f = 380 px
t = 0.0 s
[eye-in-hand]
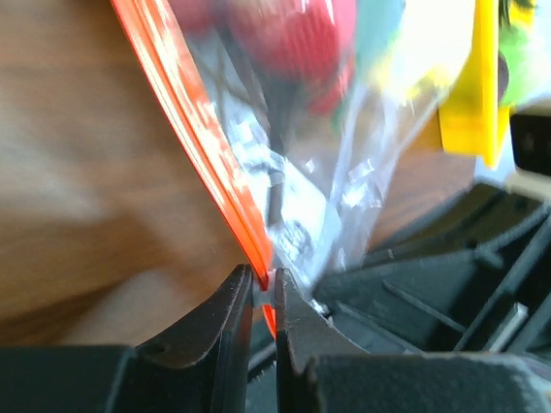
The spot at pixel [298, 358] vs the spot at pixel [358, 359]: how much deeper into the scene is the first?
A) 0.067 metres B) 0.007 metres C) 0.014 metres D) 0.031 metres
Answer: D)
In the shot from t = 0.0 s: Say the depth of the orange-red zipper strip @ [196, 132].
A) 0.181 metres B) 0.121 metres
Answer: B)
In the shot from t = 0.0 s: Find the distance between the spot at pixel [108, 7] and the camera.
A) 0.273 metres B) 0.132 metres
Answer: B)
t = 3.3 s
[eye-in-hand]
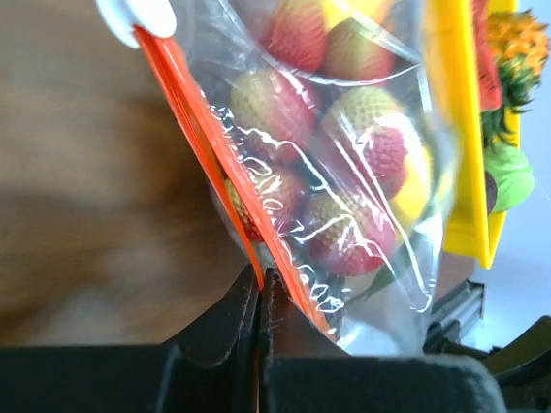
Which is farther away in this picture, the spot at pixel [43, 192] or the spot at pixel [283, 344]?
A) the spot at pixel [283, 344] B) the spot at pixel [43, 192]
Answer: B)
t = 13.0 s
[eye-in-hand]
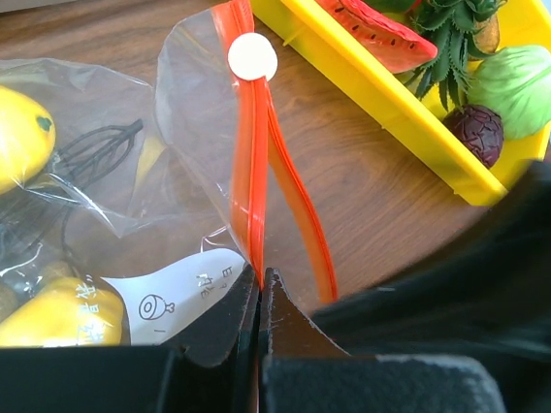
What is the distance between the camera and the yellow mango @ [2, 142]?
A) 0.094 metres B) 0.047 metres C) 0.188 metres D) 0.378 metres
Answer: C)
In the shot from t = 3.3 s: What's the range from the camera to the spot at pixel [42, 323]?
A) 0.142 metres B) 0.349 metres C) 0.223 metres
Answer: A)
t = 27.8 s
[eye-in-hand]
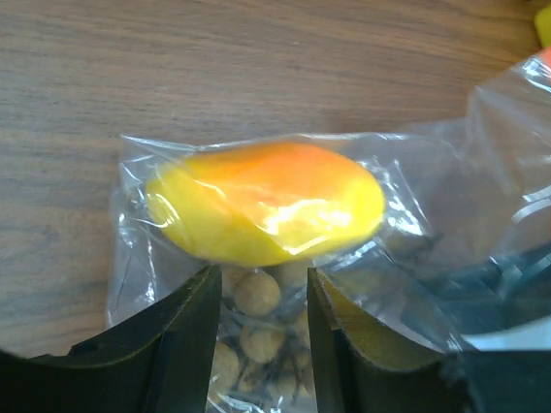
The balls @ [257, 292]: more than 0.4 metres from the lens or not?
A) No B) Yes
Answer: A)
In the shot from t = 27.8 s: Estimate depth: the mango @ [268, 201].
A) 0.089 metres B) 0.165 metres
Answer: B)
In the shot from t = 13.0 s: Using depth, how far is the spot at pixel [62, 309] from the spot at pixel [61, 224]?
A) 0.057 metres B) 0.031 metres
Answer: A)
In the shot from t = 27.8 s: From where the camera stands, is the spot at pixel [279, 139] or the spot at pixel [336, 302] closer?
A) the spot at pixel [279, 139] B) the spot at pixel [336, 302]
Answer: B)
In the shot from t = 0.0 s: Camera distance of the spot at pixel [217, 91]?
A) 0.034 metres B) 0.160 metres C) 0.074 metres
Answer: B)
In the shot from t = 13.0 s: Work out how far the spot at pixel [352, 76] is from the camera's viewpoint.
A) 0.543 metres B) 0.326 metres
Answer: B)
